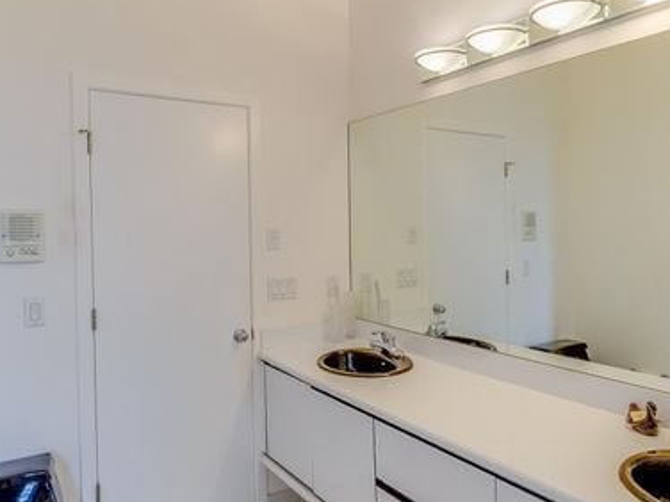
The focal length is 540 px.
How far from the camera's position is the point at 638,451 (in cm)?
132

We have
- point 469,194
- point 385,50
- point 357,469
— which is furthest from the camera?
point 385,50

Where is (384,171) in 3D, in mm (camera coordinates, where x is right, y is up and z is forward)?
(276, 417, 2944)

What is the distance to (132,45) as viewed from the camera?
8.64 feet

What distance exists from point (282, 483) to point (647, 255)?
2.16m

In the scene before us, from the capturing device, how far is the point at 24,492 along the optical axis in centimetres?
218

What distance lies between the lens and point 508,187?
86.8 inches

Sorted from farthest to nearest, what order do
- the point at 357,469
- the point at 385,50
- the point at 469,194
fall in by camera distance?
the point at 385,50
the point at 469,194
the point at 357,469

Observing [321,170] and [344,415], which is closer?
[344,415]

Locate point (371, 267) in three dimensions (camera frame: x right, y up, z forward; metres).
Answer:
(0.21, -0.10, 2.99)

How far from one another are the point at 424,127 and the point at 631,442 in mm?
1745

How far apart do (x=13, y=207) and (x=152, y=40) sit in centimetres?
93

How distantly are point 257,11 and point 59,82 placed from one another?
99 centimetres

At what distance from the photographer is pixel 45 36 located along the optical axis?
2.48m

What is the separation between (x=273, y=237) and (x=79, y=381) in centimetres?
107

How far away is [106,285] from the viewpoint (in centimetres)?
253

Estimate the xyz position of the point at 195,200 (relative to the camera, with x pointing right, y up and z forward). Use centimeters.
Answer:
(-63, 23, 272)

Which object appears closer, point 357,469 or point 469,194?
point 357,469

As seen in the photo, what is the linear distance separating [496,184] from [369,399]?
106 centimetres

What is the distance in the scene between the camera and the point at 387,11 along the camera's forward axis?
9.39ft

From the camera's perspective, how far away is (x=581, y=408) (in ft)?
5.54

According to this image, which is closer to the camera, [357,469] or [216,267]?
[357,469]

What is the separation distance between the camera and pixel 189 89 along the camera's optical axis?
108 inches
